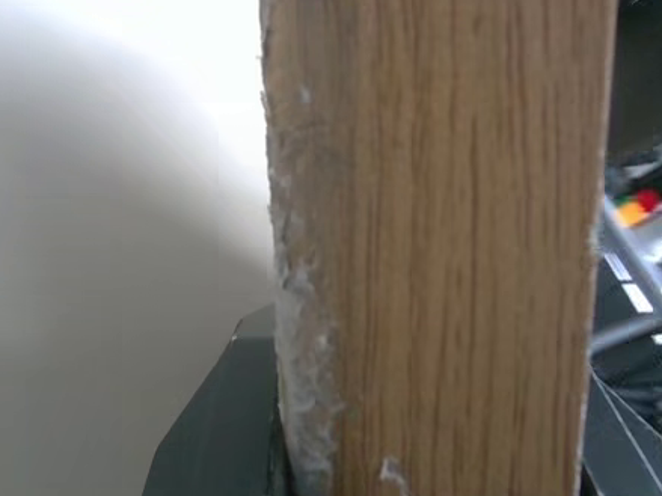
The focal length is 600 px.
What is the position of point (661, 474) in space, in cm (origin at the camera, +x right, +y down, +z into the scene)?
(3.5, 2.4, 6.3)

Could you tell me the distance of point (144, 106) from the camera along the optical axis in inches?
6.27

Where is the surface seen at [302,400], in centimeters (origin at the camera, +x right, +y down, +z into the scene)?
(-0.3, 1.5, 5.9)

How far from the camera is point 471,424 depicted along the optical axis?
58mm

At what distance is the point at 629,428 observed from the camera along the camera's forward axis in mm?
68

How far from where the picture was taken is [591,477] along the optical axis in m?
0.062

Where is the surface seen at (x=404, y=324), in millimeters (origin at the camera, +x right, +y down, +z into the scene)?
(7, 8, 58)

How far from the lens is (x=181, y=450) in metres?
0.062

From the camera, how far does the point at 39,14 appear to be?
149 millimetres

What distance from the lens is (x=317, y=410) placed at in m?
0.058

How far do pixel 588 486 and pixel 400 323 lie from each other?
0.027m

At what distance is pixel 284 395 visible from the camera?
0.061m

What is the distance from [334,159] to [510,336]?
25 mm

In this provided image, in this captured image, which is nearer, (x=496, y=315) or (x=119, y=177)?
(x=496, y=315)

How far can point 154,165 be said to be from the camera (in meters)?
0.152

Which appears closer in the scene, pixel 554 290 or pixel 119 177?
pixel 554 290
